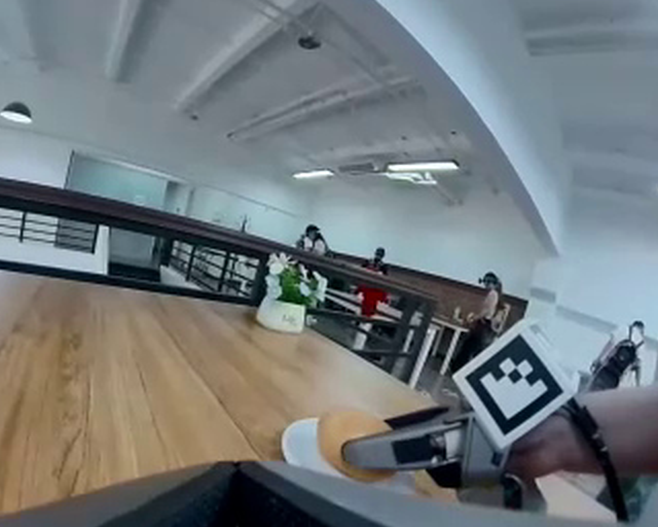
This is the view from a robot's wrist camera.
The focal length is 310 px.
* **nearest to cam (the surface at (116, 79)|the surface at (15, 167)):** The surface at (15, 167).
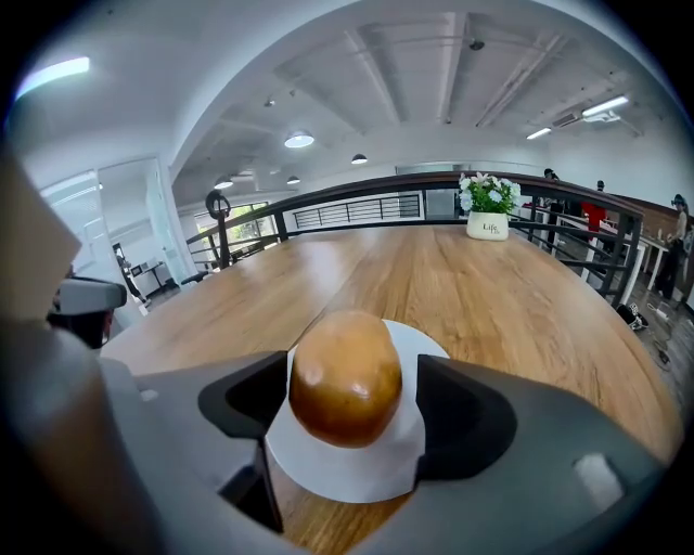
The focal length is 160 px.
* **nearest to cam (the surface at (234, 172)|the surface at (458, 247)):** The surface at (458, 247).
